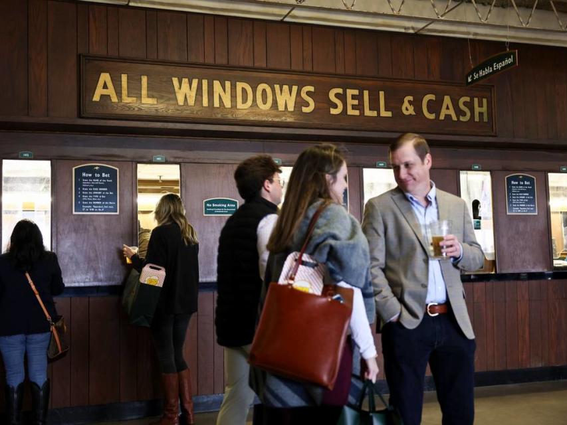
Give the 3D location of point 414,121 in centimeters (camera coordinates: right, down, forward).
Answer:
(125, -87, 608)

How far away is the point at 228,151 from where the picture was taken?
575 cm

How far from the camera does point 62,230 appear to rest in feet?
17.1

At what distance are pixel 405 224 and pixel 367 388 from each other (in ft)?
2.76

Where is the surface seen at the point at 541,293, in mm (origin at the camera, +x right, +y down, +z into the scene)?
(2658, 832, 6561)

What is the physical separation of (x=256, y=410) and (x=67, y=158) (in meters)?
3.35

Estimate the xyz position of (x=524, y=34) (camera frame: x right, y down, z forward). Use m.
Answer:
(2.58, -1.91, 6.82)

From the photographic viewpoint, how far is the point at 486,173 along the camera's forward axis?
21.6ft

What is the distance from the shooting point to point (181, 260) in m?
4.68

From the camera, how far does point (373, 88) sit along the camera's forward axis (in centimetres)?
597

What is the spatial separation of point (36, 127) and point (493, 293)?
179 inches

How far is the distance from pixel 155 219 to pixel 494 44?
12.8ft

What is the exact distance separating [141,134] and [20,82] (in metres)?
1.03

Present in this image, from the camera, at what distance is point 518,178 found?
21.8ft

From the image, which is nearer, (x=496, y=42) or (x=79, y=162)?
(x=79, y=162)

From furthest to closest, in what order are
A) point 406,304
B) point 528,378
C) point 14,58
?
point 528,378 → point 14,58 → point 406,304

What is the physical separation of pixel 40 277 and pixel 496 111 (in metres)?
4.56

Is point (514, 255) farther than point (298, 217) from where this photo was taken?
Yes

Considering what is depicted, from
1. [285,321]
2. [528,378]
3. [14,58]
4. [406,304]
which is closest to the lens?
[285,321]

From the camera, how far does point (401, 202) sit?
9.50 feet

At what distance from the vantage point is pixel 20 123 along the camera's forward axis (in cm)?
494

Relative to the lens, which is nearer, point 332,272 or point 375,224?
point 332,272

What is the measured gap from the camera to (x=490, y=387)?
6245 mm
